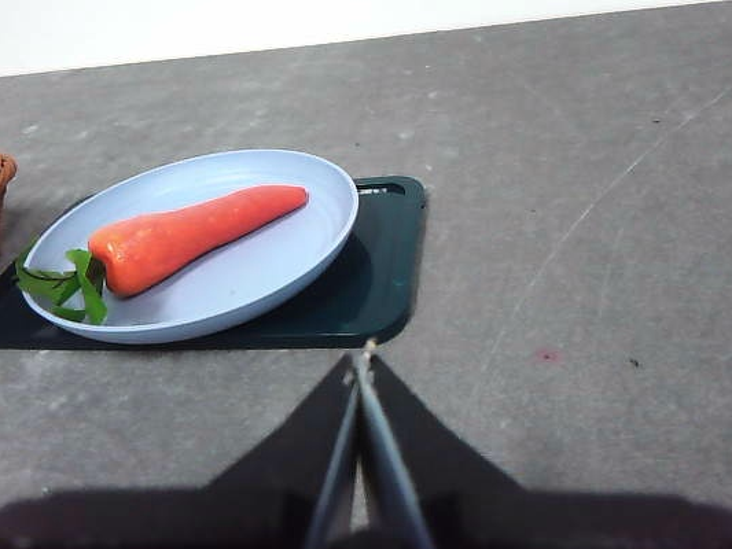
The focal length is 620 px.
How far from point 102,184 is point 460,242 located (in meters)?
0.314

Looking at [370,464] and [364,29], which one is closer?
[370,464]

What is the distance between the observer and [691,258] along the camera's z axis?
0.324 meters

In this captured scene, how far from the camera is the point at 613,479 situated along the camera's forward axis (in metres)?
0.234

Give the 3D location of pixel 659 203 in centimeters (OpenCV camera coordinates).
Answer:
(17.3, -4.2, 36.8)

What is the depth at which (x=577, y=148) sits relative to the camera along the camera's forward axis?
1.430 ft

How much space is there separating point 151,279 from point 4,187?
139 millimetres

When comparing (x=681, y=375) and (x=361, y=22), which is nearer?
(x=681, y=375)

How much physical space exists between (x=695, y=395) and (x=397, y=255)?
6.43 inches

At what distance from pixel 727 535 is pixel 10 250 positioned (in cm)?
48.2

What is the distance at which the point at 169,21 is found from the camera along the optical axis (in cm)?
75.1

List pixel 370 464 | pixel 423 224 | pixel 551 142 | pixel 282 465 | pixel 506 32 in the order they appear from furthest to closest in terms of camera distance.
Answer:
pixel 506 32, pixel 551 142, pixel 423 224, pixel 370 464, pixel 282 465

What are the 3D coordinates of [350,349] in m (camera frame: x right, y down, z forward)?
(-0.008, 0.037, 0.311)

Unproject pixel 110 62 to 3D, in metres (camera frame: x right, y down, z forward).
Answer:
(-0.331, -0.276, 0.794)

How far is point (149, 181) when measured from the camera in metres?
0.435

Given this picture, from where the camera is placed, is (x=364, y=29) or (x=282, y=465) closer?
(x=282, y=465)

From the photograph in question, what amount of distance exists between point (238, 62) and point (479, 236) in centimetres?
47.8

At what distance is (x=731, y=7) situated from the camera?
0.621m

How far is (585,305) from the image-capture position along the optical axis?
30.8cm

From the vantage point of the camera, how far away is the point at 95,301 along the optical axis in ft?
1.072

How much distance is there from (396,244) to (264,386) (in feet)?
0.388

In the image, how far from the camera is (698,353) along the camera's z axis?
274 mm

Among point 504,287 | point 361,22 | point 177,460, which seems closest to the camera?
point 177,460
